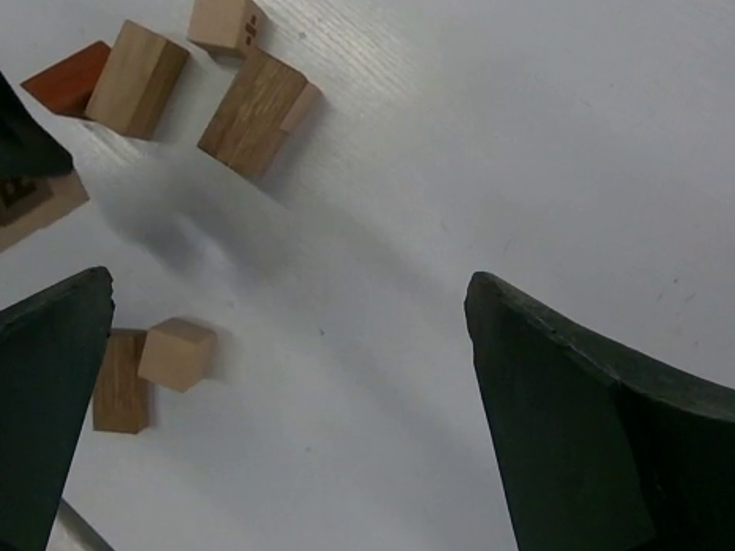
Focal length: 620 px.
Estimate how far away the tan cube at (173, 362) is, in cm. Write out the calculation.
True span ≈ 3.7 cm
Edge pixels: (166, 385), (187, 322)
Span in the image = √((187 − 166)² + (385 − 322)²) = 66 px
Distance = focal length × true span / span in the image = 620 × 3.7 / 66 = 34.8 cm
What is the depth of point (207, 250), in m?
0.368
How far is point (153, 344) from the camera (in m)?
0.345
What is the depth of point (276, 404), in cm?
35.9
